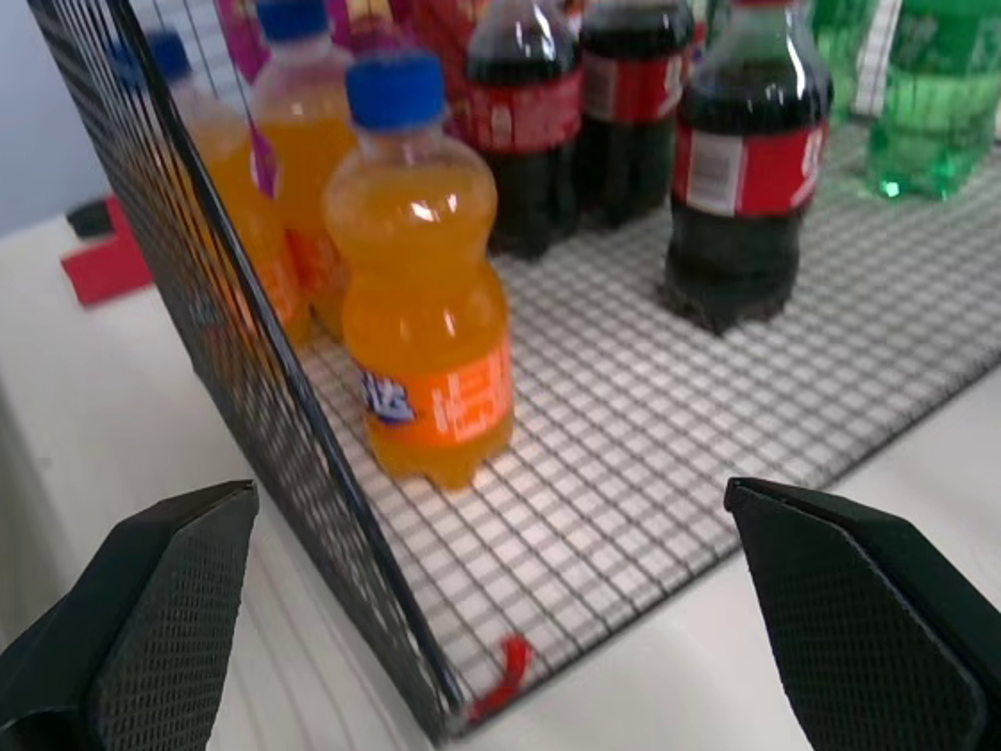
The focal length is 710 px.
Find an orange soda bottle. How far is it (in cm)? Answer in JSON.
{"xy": [412, 201], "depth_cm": 21.3}
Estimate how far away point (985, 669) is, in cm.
5.7
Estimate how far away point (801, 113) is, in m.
0.267
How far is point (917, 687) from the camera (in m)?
0.064
